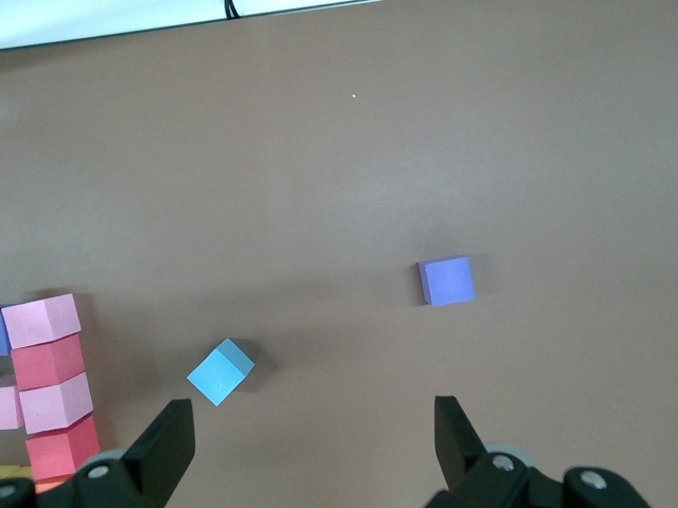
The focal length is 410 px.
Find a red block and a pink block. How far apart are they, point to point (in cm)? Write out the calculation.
Red block: pixel (48, 364), depth: about 57.7 cm
Pink block: pixel (40, 322), depth: about 57.5 cm
Gap across the image: about 6.1 cm
Depth gap = 57.7 - 57.5 = 0.2 cm
Straight-line distance = sqrt(gap across the image^2 + depth gap^2) = sqrt(6.1^2 + 0.2^2) = 6.1 cm
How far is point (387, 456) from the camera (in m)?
0.632
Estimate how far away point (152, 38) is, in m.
0.605
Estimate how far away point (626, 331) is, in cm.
61.3
